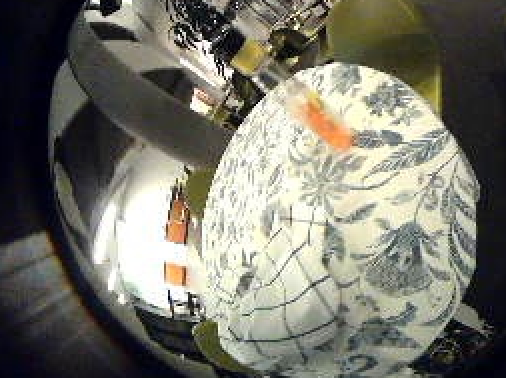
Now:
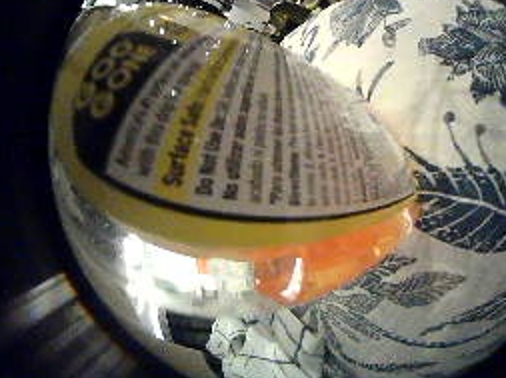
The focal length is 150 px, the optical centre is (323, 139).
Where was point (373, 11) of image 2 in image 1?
[351, 78]
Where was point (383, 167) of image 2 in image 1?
[343, 124]
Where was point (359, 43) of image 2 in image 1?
[342, 93]
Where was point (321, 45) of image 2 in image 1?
[325, 88]
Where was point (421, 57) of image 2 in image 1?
[360, 102]
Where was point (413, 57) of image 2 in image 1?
[358, 102]
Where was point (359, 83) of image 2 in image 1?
[340, 109]
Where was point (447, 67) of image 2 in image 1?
[366, 106]
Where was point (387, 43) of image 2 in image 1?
[352, 95]
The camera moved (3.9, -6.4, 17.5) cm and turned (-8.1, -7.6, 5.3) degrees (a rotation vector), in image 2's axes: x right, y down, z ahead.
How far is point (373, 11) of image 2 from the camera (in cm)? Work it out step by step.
Match in image 1: (351, 78)
Lens distortion: too large to triangulate
Depth ≈ 10.6 cm
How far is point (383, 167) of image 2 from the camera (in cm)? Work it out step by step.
Match in image 1: (343, 124)
Lens distortion: small
Corrected for the turn = (343, 124) rotated by (8.1, 7.6, -5.3) degrees = (362, 99)
Disparity in y = 99 − 167 = -68 px
Pixels from centre = 99 − 139 = -40 px
Depth = (focal length × move down − pixels from centre × move ahead) / disparity = (150 × (-6.4) − (-40) × 17.5) / (-68) = (-960 − (-700)) / (-68) = -260 / (-68) = 3.8 cm
